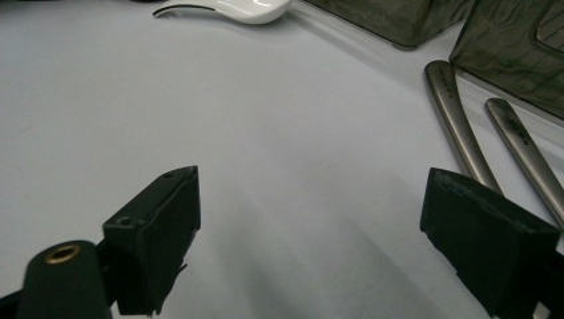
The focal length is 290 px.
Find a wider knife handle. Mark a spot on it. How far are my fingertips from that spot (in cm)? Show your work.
Where the fingertips would meet: at (304, 181), depth ≈ 11.2 cm
Wider knife handle: at (439, 69), depth ≈ 17.7 cm
Ahead = object depth - fingertip depth = 17.7 - 11.2 = 6.5 cm
Right of the fingertips ≈ 8.9 cm
Down from the fingertips ≈ -6.4 cm
Total distance = √(ahead² + right² + down²) = √(6.5² + 8.9² + (-6.4)²) = 12.7 cm
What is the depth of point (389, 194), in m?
0.132
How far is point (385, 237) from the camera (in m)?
0.121
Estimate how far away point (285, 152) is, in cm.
15.2
